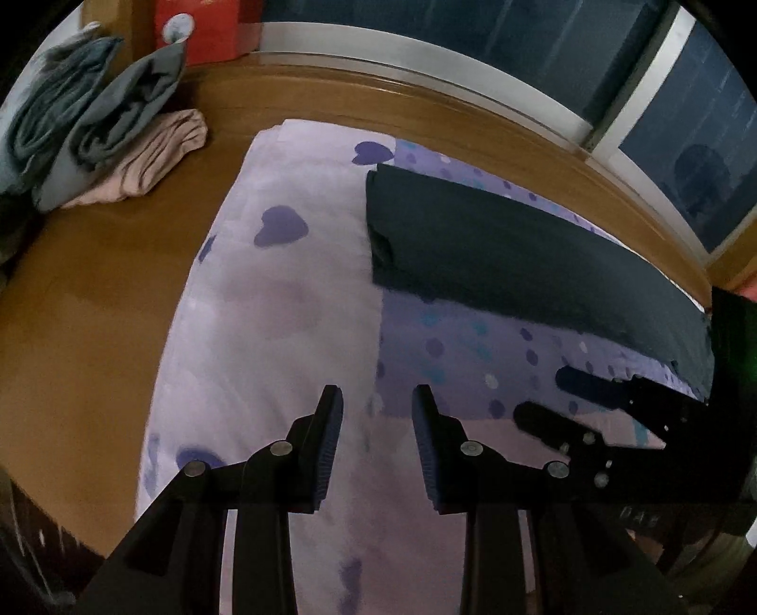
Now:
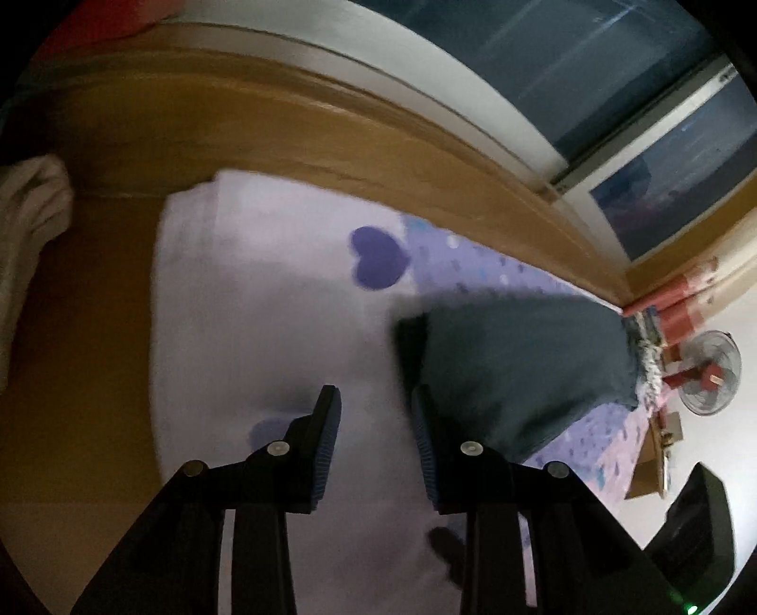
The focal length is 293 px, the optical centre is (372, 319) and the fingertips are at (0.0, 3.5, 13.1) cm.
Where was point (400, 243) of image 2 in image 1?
[388, 149]
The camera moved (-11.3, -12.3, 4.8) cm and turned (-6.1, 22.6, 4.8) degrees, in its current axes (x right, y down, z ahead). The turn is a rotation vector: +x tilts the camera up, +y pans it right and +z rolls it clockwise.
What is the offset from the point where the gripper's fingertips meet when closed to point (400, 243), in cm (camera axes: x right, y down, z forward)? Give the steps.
Same point in image 1: (388, 149)
Lens distortion: large, but it mostly cancels out here
Corrected for the turn = (388, 149) rotated by (6.1, -22.6, -4.8) degrees = (246, 94)
Shift in x = 246 − 400 = -154 px
Pixels from centre = 246 − 372 = -126 px
Depth = (focal length × move right − pixels from centre × move ahead) / shift = (293 × (-11.3) − (-126) × 4.8) / (-154) = (-3310.9 − (-604.8)) / (-154) = -2706.1 / (-154) = 17.6 cm
Right of the camera = (x − centre x) × depth / focal length = (400 − 372) × 17.6 / 293 = 1.7 cm
Down from the camera = (y − centre y) × depth / focal length = (243 − 319) × 17.6 / 293 = -4.6 cm
From the fingertips = (right, down, depth) − fingertips = (1.7, -4.6, 17.6) − (0.0, 3.5, 13.1) = (1.7, -8.1, 4.5) cm
Would the fingertips close on that exact spot? no
